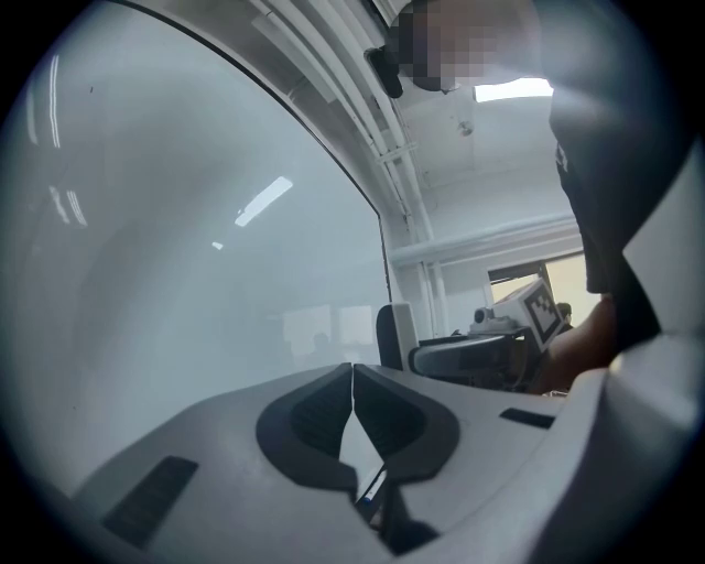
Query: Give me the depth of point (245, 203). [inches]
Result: 6.8 inches
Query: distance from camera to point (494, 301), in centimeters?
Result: 182.9 centimeters
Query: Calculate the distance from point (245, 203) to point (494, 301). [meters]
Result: 2.637 meters
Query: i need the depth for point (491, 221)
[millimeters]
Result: 1773 millimeters
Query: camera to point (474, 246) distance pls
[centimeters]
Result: 157.6 centimeters
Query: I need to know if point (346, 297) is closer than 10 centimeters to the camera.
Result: nope
